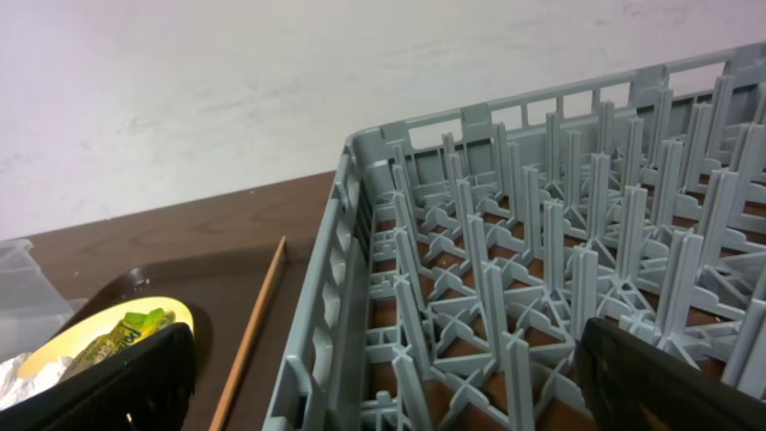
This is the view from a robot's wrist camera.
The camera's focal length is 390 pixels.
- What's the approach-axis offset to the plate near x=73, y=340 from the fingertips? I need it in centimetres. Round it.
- 22cm
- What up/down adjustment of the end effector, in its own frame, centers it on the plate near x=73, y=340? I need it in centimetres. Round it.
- down: 20cm
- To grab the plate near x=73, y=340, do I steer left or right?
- left
